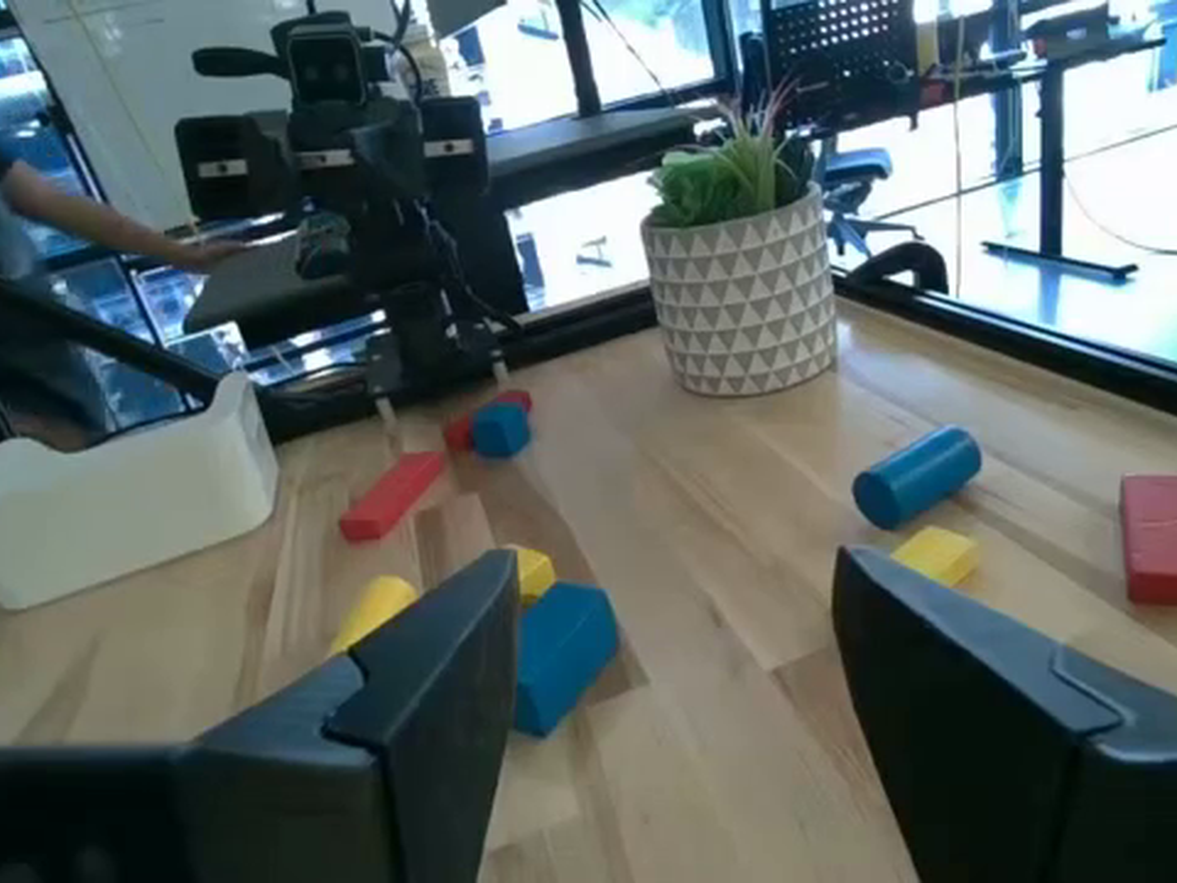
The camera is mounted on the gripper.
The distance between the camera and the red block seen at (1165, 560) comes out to 31.0 centimeters.
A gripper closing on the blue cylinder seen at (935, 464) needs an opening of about 3.1 centimeters.
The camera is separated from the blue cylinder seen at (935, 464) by 39.6 centimeters.
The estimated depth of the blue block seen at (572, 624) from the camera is 33.5 centimeters.
